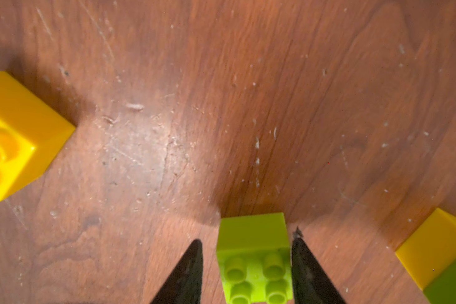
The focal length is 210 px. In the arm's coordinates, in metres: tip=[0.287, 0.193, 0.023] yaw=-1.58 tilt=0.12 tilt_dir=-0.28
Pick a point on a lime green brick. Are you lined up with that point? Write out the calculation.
Lime green brick: pixel (255, 260)
Spot straight below the gripper: (254, 254)
Offset right in the picture ≈ 0.000 m
Offset up in the picture ≈ 0.005 m (measured in the arm's xy plane; from this camera angle, the point appears below the landing spot)
Picture right, in the arm's axes = (cos(yaw), sin(yaw)) = (cos(-1.58), sin(-1.58)) = (-0.009, -1.000)
Picture up, in the arm's axes = (-sin(yaw), cos(yaw)) = (1.000, -0.009)
Move = offset right × picture right + offset up × picture up = 0.000 × (-0.009, -1.000) + 0.005 × (1.000, -0.009) = (0.005, 0.000) m
Goal = tip + move = (0.287, 0.193) + (0.005, 0.000) = (0.292, 0.193) m
Length of the move = √(0.005² + 0.000²) = 0.005 m
Lined up (within 0.02 m)? 0.005 < 0.02, so yes
